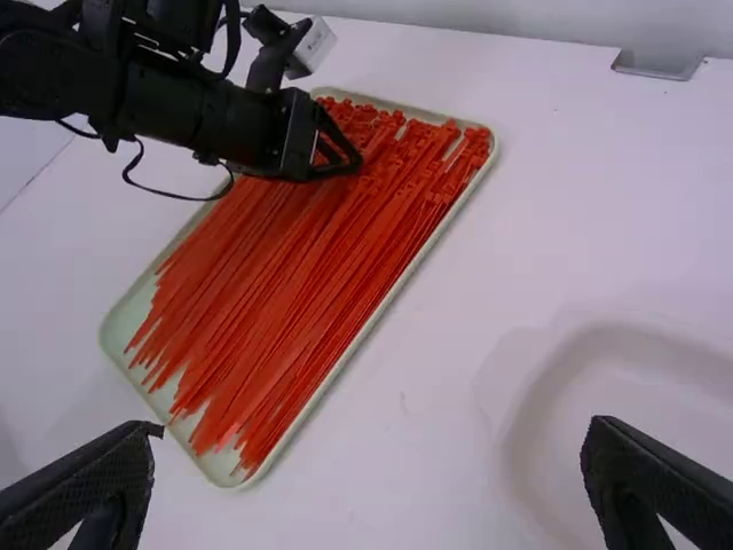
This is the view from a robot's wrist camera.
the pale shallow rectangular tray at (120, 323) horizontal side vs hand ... left
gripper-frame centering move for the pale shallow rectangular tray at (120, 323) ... left 25.7 centimeters and down 16.9 centimeters
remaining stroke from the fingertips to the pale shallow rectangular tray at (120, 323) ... 32.4 centimeters
